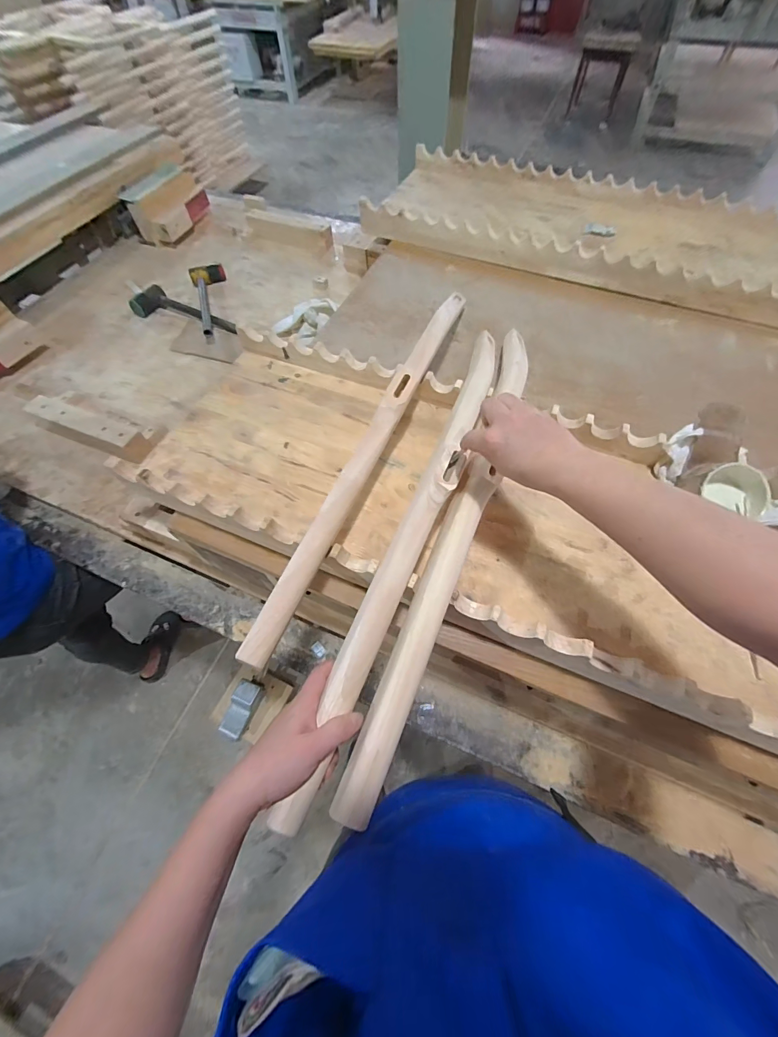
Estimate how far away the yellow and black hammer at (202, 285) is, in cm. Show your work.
Opposite edges: (196, 267), (212, 336)
Real size across the line of sight ≈ 19.9 cm
Apparent size = √((212 - 196)² + (336 - 267)²) = 71 px
Focal length ≈ 380 px
Depth = focal length × real size / apparent size = 380 × 19.9 / 71 = 106.5 cm
